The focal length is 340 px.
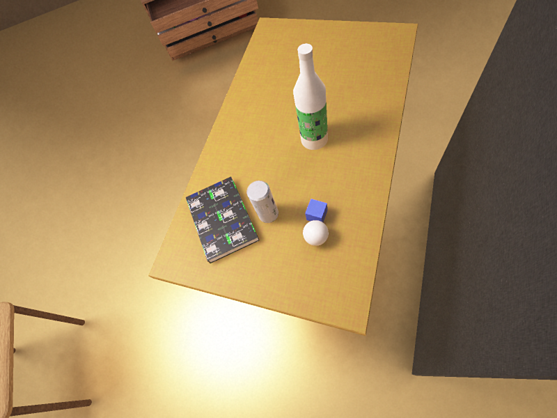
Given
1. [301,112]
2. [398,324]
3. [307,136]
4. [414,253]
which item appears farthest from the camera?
[414,253]

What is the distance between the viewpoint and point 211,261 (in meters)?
0.850

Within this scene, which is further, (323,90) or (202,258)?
(202,258)

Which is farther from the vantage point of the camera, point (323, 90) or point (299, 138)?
point (299, 138)

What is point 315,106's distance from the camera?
2.622 feet

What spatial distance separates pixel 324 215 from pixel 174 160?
151.9 cm

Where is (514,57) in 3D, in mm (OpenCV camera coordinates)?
(621, -399, 898)

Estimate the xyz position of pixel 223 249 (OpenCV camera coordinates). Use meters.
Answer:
(-0.135, 0.100, 0.839)

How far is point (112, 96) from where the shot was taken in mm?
2458

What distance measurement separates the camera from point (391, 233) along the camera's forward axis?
1694 millimetres

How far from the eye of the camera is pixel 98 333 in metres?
1.713

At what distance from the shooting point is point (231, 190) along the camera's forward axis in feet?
2.984

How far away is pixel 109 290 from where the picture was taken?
5.917 feet

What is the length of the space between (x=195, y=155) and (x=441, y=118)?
1.460 meters

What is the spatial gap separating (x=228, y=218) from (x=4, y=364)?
1.087 meters

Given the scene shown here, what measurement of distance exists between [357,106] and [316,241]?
449mm

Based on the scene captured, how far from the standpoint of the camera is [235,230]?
85.6 cm
